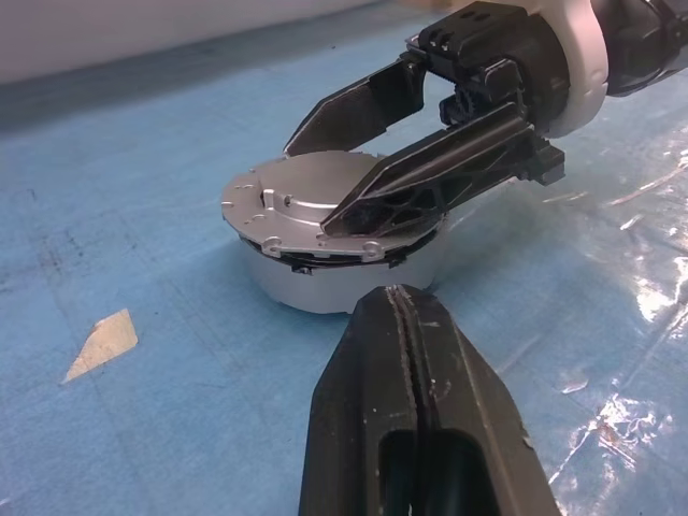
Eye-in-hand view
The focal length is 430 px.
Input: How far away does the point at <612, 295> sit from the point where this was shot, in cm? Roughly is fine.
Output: roughly 19 cm
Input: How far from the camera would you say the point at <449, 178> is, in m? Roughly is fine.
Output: roughly 0.14 m
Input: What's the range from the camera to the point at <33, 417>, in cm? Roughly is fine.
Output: roughly 15 cm
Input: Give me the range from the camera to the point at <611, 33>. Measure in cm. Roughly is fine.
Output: roughly 15 cm
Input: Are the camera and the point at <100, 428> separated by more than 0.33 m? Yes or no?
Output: no
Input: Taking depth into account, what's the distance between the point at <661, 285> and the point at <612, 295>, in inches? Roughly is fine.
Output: roughly 1 in
